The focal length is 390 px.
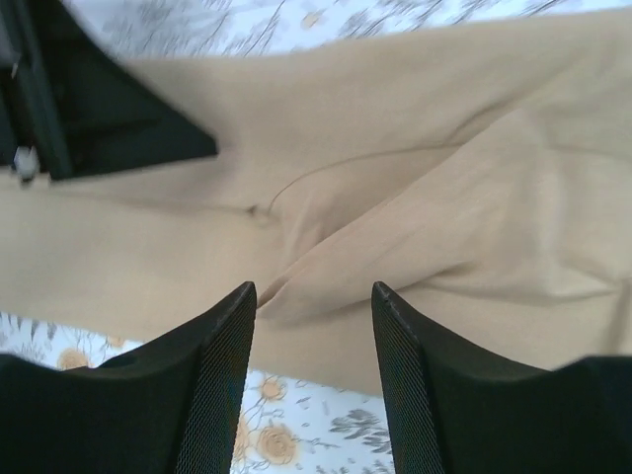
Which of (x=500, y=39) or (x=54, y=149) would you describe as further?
(x=500, y=39)

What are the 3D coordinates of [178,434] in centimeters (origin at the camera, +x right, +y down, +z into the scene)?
(-2.4, 3.4, 6.7)

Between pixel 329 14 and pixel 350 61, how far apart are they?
35 mm

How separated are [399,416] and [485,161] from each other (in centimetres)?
16.3

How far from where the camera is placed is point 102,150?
0.617 feet

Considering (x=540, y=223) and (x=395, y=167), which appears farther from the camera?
(x=395, y=167)

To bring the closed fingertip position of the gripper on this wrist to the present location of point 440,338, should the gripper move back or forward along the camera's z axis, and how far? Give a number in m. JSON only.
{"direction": "back", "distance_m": 0.058}

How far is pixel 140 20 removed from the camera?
0.294m

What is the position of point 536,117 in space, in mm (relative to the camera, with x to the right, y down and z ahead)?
(120, -68, 209)

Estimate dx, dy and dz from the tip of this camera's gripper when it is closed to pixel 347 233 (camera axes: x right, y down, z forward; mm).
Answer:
(18, -23, 67)

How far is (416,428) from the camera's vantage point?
0.268 feet

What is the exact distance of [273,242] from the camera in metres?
0.260

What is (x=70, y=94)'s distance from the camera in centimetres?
17.6

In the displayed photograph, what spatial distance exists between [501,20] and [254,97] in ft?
0.510

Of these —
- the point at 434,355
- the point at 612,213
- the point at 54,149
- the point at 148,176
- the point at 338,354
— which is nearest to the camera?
the point at 434,355

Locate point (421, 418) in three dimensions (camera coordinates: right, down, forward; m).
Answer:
(0.021, 0.036, 0.078)

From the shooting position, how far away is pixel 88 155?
0.606 feet

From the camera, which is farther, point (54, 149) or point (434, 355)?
point (54, 149)

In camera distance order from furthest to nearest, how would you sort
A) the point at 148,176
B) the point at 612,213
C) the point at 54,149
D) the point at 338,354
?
the point at 148,176 > the point at 338,354 > the point at 612,213 > the point at 54,149

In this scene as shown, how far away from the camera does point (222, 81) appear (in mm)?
271

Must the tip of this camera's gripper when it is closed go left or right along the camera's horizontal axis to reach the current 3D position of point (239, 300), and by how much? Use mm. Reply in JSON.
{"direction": "left", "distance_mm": 23}

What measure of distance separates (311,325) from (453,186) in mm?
123

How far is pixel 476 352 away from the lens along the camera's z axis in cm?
8.3

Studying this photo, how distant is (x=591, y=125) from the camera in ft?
0.658

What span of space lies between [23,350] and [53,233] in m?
0.111

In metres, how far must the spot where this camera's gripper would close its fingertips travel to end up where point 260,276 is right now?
0.121

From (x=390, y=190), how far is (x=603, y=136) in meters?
0.113
